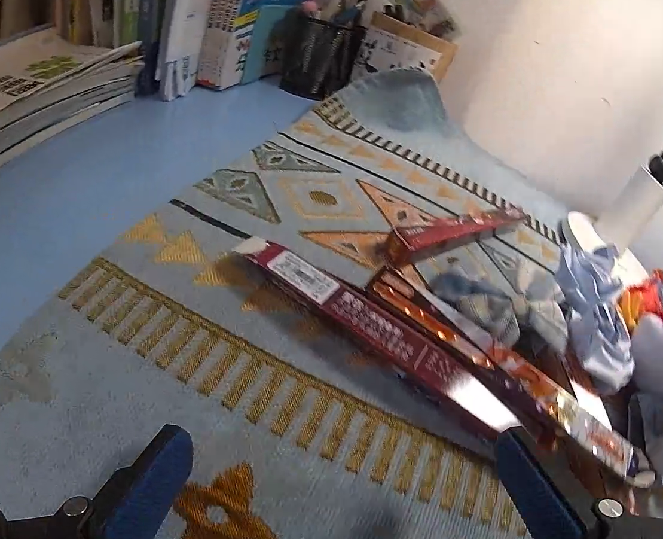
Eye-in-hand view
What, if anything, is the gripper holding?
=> Nothing
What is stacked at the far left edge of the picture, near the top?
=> It is a stack of magazines or papers.
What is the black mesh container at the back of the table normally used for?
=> Holding pens and stationery
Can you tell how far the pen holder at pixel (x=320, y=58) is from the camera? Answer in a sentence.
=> In camera coordinates, the pen holder at pixel (x=320, y=58) has a depth of 37.5 centimetres.
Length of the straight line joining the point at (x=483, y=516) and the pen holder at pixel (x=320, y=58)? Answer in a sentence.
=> The actual distance between the point at (x=483, y=516) and the pen holder at pixel (x=320, y=58) is close to 43.8 centimetres.
